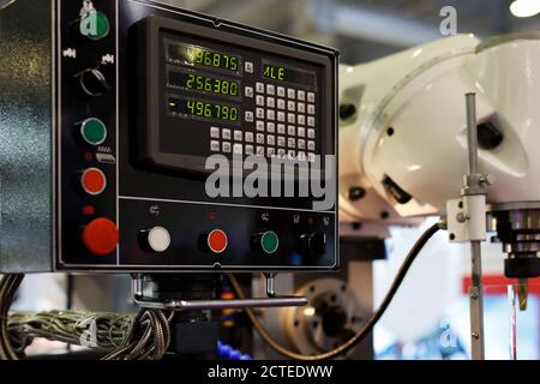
Estimate the camera's range to the black cable near <370, 321>. I need it in m. Use a full sentence.
Answer: The distance from the camera to the black cable near <370, 321> is 1.6 meters.
What depth does the camera see the vertical metal rod near <475, 246> at? I need it in m. Use a full sentence.
Answer: The camera sees the vertical metal rod near <475, 246> at a depth of 1.4 meters.
Say the depth of the point at <365, 199>. I need it in m. Use a full sentence.
Answer: The camera is separated from the point at <365, 199> by 1.8 meters.
